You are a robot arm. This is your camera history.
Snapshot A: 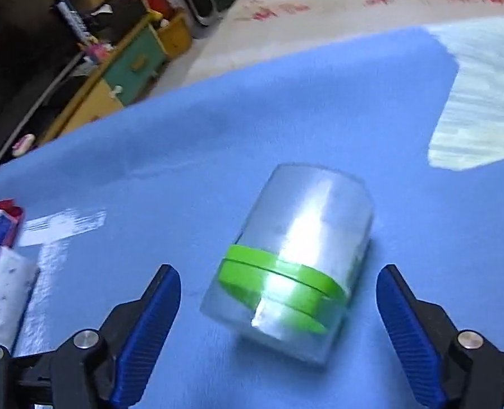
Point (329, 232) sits 4.7 in from the camera.
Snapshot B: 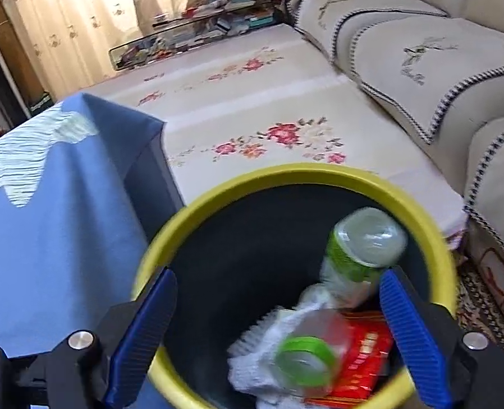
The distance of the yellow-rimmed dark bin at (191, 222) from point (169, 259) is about 1.6 in.
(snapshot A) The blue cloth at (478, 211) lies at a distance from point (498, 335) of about 2.5 in.
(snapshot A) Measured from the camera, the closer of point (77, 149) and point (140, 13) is point (77, 149).
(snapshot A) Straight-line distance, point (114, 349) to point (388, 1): 66.2 in.
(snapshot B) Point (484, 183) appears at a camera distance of 24.3 in.
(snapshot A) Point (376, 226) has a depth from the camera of 6.5 in.
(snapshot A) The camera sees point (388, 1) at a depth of 50.8 in.
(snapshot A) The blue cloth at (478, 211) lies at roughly 5.8 in from the camera.
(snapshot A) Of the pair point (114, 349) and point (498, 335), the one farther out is point (498, 335).
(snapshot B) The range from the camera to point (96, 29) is 92.1 in.
